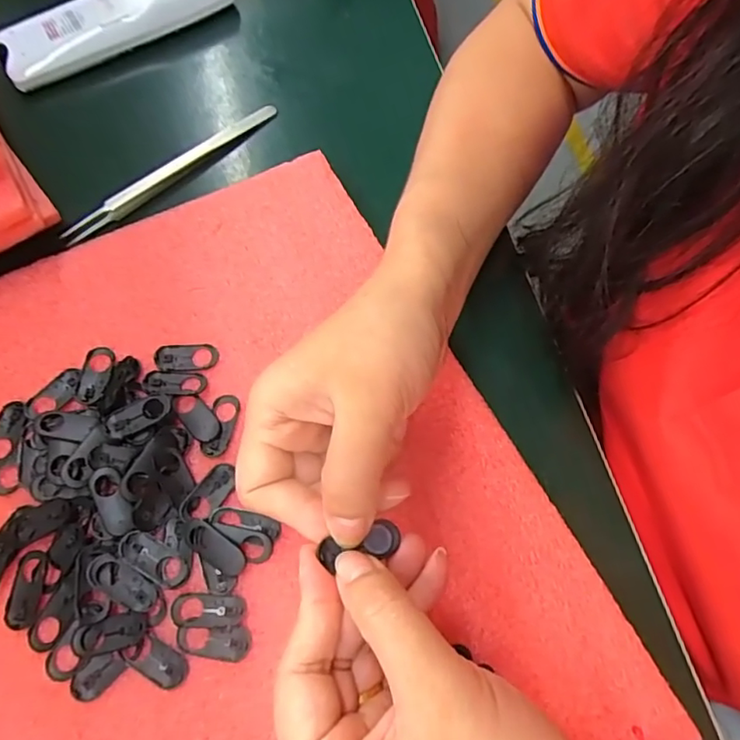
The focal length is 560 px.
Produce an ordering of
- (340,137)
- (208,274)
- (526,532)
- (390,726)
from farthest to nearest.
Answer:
(340,137) > (208,274) > (526,532) > (390,726)

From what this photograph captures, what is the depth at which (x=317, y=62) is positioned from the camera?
1.286 ft

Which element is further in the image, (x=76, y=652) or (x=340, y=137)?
(x=340, y=137)

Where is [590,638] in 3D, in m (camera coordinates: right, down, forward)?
(0.094, 0.115, 0.239)

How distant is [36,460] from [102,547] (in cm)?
5.3

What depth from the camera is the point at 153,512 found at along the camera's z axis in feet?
0.833

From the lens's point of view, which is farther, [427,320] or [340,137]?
[340,137]

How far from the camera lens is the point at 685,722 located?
228 mm

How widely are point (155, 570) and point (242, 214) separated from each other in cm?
19.7

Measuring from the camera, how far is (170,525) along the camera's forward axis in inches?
10.04

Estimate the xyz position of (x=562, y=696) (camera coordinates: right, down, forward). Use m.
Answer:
(0.079, 0.134, 0.231)

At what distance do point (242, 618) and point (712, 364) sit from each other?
21.2 centimetres

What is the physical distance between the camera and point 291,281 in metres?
0.307

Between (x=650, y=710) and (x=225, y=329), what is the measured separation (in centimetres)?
25.9

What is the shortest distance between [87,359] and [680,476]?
0.280 m

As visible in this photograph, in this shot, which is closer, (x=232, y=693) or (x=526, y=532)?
(x=232, y=693)

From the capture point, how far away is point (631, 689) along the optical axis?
0.763ft

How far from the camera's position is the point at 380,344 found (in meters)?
0.201

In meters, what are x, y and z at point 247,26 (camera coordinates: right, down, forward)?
(-0.092, -0.257, 0.418)

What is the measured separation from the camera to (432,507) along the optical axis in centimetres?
26.1

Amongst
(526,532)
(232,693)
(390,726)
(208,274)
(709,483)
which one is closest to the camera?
(390,726)

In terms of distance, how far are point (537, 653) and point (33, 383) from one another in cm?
27.0

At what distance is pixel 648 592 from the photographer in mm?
260
